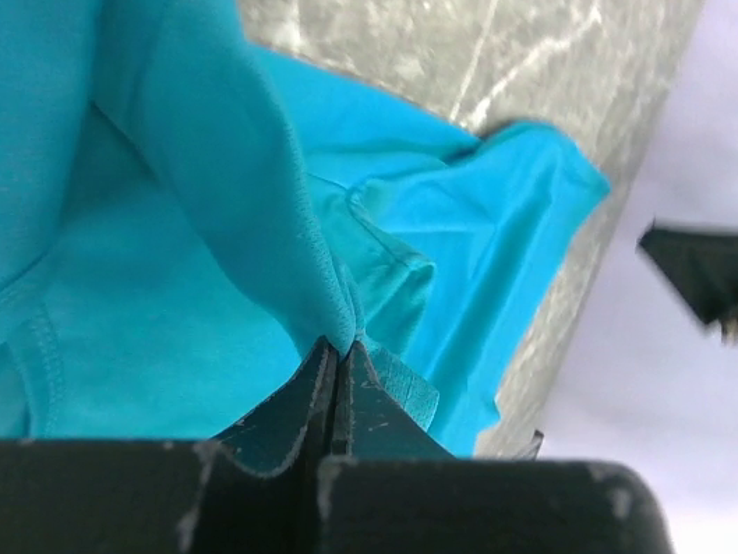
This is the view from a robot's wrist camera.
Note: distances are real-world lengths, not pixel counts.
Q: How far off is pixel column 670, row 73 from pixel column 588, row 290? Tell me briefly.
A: roughly 10.0 in
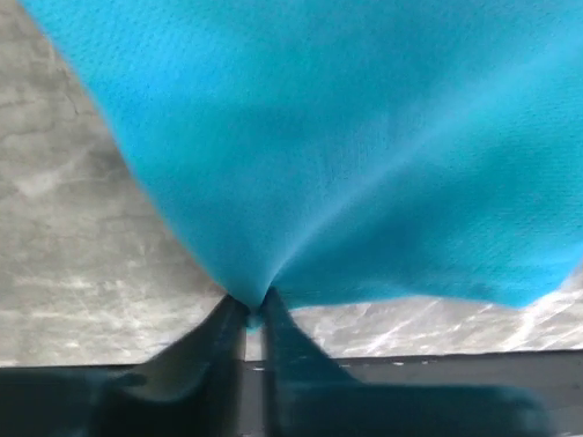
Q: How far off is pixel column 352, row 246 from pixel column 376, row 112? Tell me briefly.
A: roughly 1.9 in
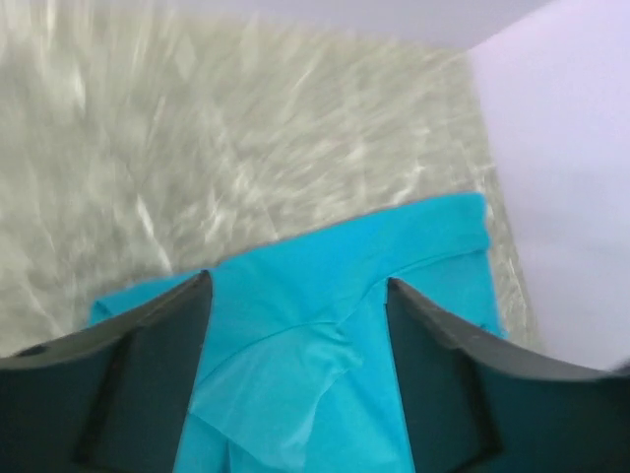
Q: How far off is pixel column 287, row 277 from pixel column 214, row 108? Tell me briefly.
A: roughly 6.9 in
